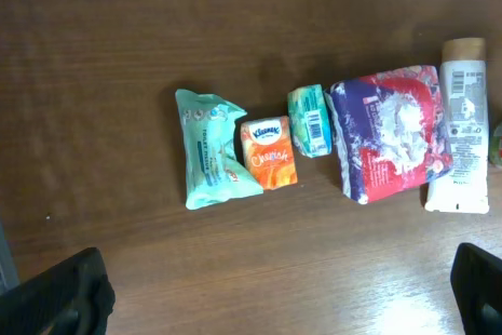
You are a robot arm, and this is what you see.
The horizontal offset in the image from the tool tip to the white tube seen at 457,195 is 21.9 cm to the right.
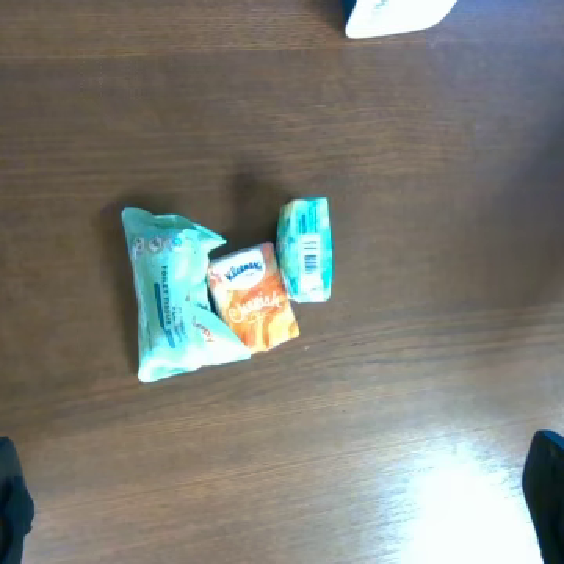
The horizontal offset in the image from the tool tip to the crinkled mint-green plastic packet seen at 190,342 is 6.1 cm to the left.
